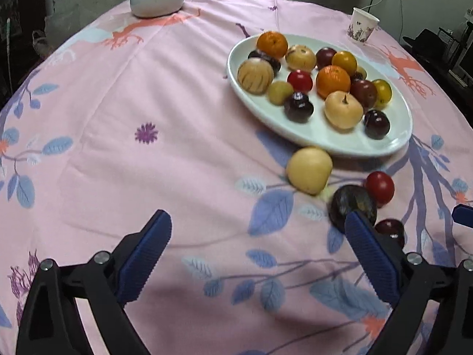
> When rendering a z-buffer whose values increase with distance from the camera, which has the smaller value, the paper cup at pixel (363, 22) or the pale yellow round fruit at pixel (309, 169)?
the pale yellow round fruit
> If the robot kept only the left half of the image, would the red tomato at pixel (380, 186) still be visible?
no
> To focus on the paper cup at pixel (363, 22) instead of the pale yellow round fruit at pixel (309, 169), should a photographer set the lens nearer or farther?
farther
